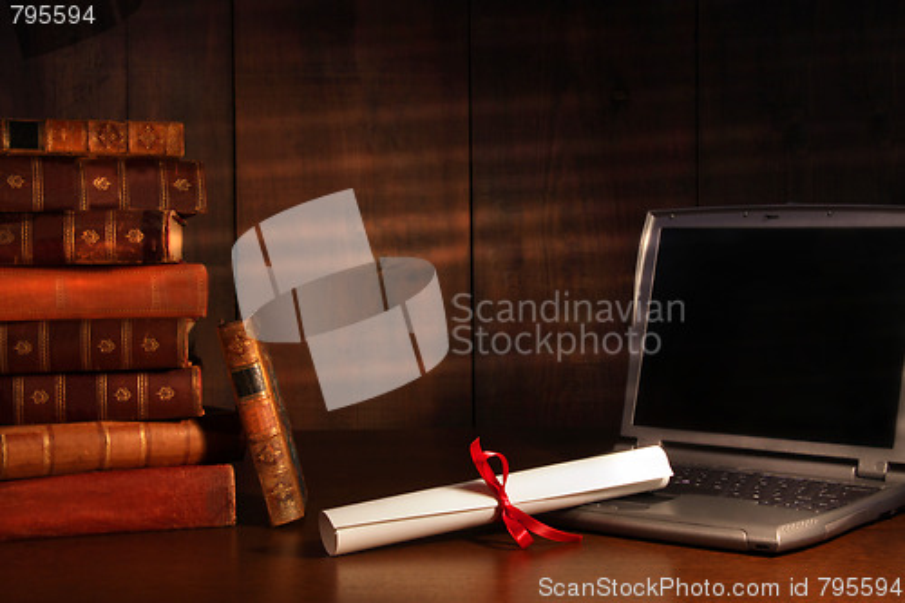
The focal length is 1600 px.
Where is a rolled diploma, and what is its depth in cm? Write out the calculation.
Position in the image: (485, 504)
Opposite edges: (323, 533), (666, 464)
Apparent size = √((666 - 323)² + (533 - 464)²) = 350 px
Actual size ≈ 29.1 cm
Depth = focal length · actual size / apparent size = 1600 · 29.1 / 350 = 133.0 cm
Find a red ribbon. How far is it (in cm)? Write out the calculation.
Position in the image: (507, 507)
Opposite edges: (471, 442), (556, 540)
Apparent size = √((556 - 471)² + (540 - 442)²) = 130 px
Actual size ≈ 10.8 cm
Depth = focal length · actual size / apparent size = 1600 · 10.8 / 130 = 132.9 cm
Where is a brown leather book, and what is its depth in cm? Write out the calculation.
Position in the image: (265, 424)
Opposite edges: (236, 321), (292, 520)
Apparent size = √((292 - 236)² + (520 - 321)²) = 207 px
Actual size ≈ 18.1 cm
Depth = focal length · actual size / apparent size = 1600 · 18.1 / 207 = 139.9 cm
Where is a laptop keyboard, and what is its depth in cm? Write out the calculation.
Position in the image: (766, 488)
Opposite edges: (670, 480), (875, 491)
Apparent size = √((875 - 670)² + (491 - 480)²) = 205 px
Actual size ≈ 17.9 cm
Depth = focal length · actual size / apparent size = 1600 · 17.9 / 205 = 139.7 cm
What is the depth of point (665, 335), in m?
1.584
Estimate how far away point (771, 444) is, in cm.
148.4
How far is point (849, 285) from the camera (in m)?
1.484
